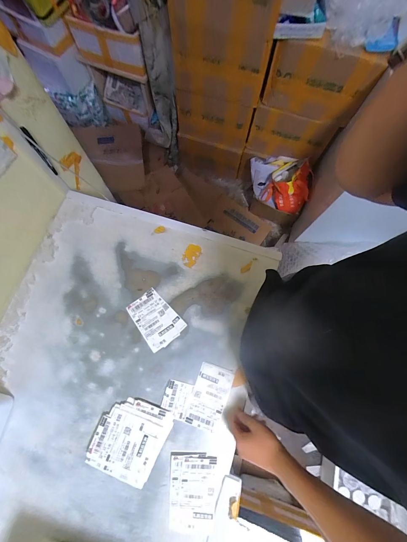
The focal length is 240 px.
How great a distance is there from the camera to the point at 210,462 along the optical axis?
51.5 centimetres

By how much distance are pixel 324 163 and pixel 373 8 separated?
567 mm

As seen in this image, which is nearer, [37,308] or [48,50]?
[37,308]

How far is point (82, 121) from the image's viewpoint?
1485 mm

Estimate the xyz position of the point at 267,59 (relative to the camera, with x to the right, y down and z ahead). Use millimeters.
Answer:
(232, -768, 888)

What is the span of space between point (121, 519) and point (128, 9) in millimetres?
1667

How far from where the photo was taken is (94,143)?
145.9cm

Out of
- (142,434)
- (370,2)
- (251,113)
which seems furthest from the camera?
(251,113)

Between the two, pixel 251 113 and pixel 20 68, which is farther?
pixel 251 113

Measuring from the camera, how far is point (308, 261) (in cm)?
105.9

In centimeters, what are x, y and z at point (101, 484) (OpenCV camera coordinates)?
(-20.9, 43.8, 50.0)

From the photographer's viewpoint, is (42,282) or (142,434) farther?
(42,282)

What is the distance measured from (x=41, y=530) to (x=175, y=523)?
0.846 ft

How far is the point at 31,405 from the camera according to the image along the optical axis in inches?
21.12

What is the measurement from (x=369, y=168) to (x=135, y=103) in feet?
4.931

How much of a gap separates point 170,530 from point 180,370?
11.60 inches

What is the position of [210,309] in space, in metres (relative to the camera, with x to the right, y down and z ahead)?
(0.018, 0.094, 0.602)

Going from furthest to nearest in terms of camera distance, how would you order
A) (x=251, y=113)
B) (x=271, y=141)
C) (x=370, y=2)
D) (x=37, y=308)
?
(x=271, y=141) → (x=251, y=113) → (x=370, y=2) → (x=37, y=308)

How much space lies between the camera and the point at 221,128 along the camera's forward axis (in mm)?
1212

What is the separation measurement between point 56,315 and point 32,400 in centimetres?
18.7

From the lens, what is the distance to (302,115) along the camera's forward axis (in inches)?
40.58

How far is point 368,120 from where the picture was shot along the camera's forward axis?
0.678 feet

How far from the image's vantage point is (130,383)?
0.553 m
